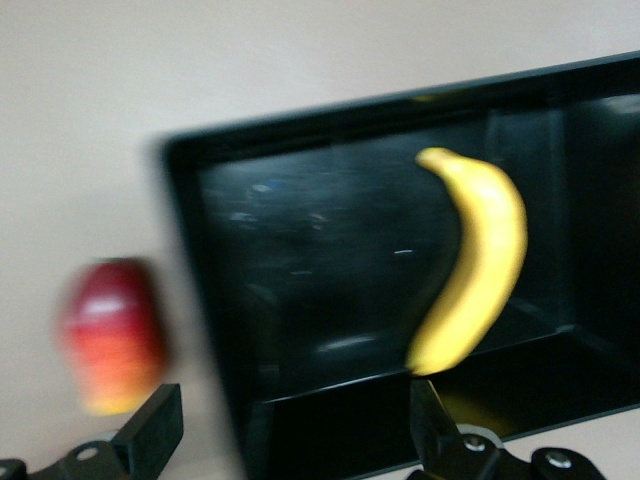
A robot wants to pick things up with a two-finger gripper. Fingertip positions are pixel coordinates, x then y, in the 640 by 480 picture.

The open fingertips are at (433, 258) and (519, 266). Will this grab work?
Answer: Yes

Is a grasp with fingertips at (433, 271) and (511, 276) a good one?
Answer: Yes

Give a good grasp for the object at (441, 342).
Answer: [[426, 269], [518, 275]]

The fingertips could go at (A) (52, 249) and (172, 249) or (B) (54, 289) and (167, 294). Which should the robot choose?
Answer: B

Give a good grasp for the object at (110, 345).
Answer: [[54, 318], [174, 322]]

